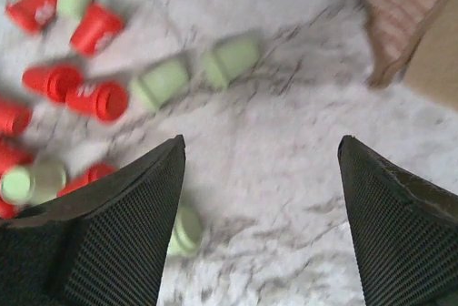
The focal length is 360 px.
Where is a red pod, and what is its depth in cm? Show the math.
Position in the image: (32, 13)
Opposite edges: (14, 22), (56, 1)
Size in pixels = sqrt((56 - 14)^2 + (22 - 1)^2) = 47 px
Physical size ≈ 4.0 cm
Depth = focal length * physical size / size in pixels = 360 * 4.0 / 47 = 30.6 cm
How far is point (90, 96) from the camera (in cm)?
28.7
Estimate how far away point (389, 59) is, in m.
0.296
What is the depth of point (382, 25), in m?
0.285
